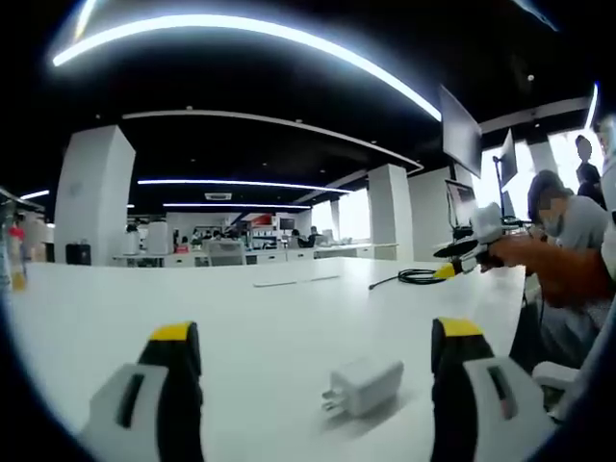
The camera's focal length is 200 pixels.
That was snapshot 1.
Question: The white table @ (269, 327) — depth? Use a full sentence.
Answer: The range from the camera to the white table @ (269, 327) is 28.1cm.

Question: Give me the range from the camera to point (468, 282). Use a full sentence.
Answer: The camera sees point (468, 282) at a depth of 38.9cm.

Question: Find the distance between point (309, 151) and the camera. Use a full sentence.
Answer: Seen from the camera, point (309, 151) lies at a depth of 400.3cm.

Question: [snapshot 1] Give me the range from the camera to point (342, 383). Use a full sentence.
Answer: From where the picture was taken, point (342, 383) is about 10.8cm away.

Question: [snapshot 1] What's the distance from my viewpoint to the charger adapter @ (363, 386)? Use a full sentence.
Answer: Measured from the camera, the charger adapter @ (363, 386) is 9.8cm away.

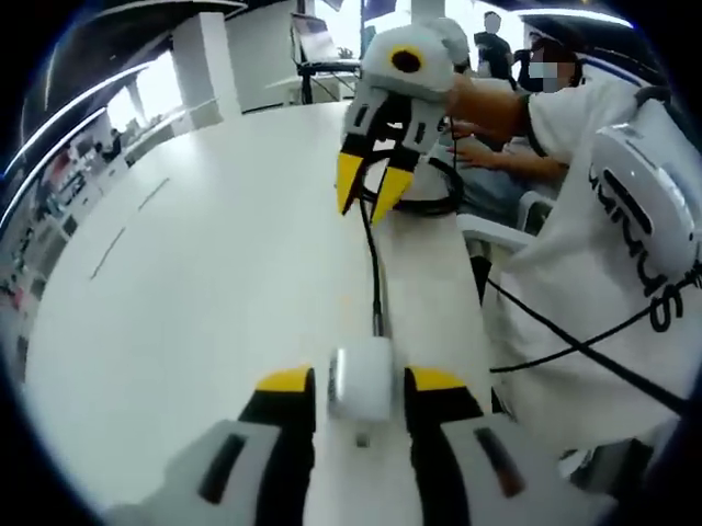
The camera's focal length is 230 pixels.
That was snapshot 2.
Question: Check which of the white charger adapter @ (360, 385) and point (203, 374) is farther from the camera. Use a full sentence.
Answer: For the white charger adapter @ (360, 385) versus point (203, 374), the deeper object is point (203, 374).

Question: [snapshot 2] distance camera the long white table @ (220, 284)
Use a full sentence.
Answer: In camera coordinates, the long white table @ (220, 284) has a depth of 19.4cm.

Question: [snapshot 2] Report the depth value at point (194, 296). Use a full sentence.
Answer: The estimated depth of point (194, 296) from the camera is 18.5cm.

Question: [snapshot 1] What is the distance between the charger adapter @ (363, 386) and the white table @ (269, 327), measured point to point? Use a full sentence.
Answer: Measured in 3D, the distance from the charger adapter @ (363, 386) to the white table @ (269, 327) is 21.4cm.

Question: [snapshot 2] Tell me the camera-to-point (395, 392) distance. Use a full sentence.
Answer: From the lens, point (395, 392) is about 13.4cm away.

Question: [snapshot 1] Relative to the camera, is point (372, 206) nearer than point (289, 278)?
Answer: nope

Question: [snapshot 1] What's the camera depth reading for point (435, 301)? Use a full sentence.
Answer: Point (435, 301) sits 31.8cm from the camera.

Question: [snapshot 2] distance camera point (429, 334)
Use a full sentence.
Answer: Measured from the camera, point (429, 334) is 15.9cm away.

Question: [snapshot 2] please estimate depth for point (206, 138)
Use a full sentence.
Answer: Seen from the camera, point (206, 138) lies at a depth of 53.9cm.

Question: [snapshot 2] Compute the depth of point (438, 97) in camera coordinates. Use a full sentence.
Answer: Point (438, 97) lies at roughly 14.8cm from the camera.

